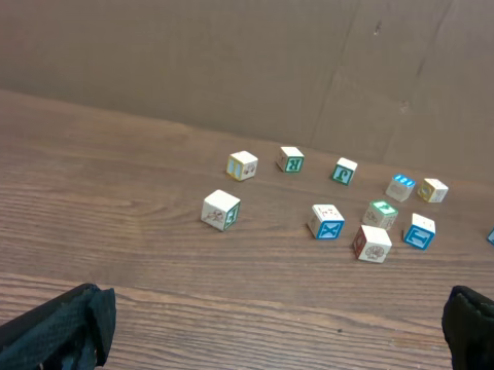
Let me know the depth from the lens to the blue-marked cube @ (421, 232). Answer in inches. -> 16.7 in or so.
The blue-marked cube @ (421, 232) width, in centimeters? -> I'd put it at 3.1 cm.
